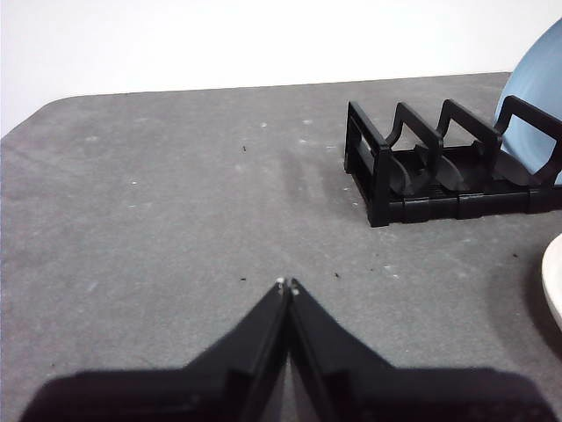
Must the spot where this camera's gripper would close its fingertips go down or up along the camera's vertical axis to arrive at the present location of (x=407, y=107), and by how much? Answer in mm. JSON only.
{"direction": "up", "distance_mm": 131}

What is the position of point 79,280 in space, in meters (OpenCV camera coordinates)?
(-0.162, 0.053, 0.313)

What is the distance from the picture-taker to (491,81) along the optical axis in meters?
0.723

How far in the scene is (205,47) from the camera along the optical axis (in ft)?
2.317

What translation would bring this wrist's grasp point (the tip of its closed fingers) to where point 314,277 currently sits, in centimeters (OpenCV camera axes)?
(2.1, 2.4, 17.7)

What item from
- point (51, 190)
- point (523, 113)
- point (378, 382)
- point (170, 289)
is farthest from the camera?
point (51, 190)

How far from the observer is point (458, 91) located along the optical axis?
678 millimetres

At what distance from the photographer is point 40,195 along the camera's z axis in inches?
16.64

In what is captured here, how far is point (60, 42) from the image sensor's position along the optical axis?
2.212ft

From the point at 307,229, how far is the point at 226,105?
37.1 cm

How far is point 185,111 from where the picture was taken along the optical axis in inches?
25.05

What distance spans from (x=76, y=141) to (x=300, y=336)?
544 mm

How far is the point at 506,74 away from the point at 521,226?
52.7cm

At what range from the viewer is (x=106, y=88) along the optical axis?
2.364 ft

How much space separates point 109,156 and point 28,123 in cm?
21.1

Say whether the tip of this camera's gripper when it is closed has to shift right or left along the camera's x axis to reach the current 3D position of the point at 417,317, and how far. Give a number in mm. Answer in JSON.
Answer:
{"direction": "right", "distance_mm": 89}

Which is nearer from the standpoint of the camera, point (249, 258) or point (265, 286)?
point (265, 286)

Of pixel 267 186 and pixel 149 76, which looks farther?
pixel 149 76

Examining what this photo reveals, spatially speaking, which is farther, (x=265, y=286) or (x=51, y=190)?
(x=51, y=190)

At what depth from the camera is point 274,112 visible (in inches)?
24.35

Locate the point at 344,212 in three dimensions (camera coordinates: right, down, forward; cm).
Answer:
(5.5, 0.1, 38.4)

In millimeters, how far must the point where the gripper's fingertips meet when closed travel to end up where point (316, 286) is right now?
173

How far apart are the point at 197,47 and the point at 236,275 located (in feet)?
1.741

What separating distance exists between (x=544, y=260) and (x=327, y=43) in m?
0.570

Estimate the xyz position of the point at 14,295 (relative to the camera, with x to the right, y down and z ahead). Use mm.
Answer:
(-205, 63, 300)

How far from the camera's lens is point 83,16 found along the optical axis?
2.161 feet

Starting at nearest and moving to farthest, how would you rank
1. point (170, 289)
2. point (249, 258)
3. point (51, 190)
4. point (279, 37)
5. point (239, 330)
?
point (239, 330), point (170, 289), point (249, 258), point (51, 190), point (279, 37)
